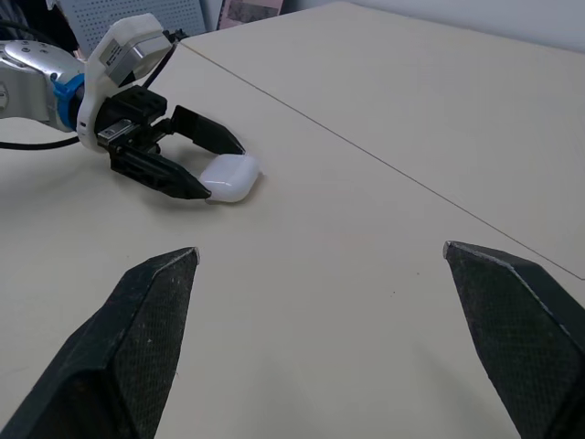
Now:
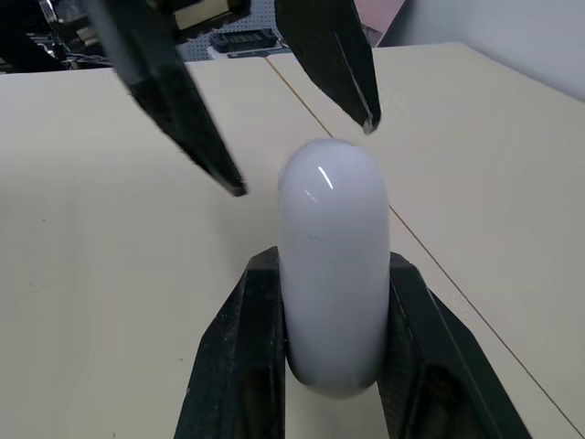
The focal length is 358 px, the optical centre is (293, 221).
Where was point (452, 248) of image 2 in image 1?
[337, 121]
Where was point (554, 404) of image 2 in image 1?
[402, 176]
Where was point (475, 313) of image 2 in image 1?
[354, 148]
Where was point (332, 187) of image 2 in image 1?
moved
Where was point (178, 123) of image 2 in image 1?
on the gripper
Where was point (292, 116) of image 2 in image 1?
[209, 74]
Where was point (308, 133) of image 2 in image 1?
[225, 81]
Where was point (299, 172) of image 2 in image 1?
moved
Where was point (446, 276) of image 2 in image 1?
[334, 135]
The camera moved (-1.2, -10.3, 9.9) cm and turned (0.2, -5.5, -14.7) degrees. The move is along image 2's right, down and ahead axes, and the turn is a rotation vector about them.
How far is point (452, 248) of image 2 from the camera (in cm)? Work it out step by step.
In image 1: (337, 121)
Lens distortion: small
With the camera's turn undone = (337, 121) rotated by (-0.2, 5.5, 14.7) degrees = (396, 139)
Disparity in y = 139 - 248 = -109 px
Pixels from centre = 139 - 221 = -82 px
Depth = (focal length * move down - pixels from centre * move ahead) / disparity = (358 * (-10.3) - (-82) * 9.9) / (-109) = (-3687.4 - (-811.8)) / (-109) = -2875.6 / (-109) = 26.4 cm
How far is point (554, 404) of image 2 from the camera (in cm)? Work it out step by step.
In image 1: (402, 176)
Lens distortion: small
With the camera's turn undone = (402, 176) rotated by (-0.2, 5.5, 14.7) degrees = (449, 210)
Disparity in y = 210 - 404 = -194 px
Pixels from centre = 210 - 221 = -11 px
Depth = (focal length * move down - pixels from centre * move ahead) / disparity = (358 * (-10.3) - (-11) * 9.9) / (-194) = (-3687.4 - (-108.9)) / (-194) = -3578.5 / (-194) = 18.4 cm
